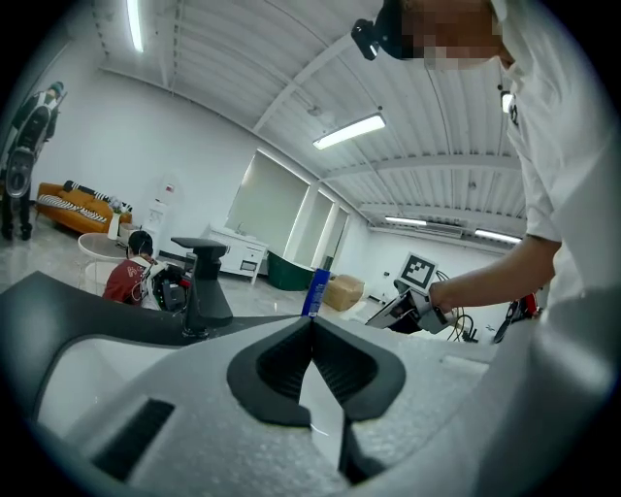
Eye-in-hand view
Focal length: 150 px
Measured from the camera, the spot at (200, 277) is 0.20m away.
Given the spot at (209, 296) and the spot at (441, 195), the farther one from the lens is the spot at (441, 195).
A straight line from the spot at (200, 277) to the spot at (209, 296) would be 0.06m long.
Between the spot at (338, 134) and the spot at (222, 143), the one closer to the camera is the spot at (338, 134).
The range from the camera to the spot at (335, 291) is 2.92m.
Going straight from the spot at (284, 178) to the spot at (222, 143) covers 1.49m.
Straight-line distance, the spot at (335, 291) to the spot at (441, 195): 3.04m.
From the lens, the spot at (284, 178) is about 3.17m away.
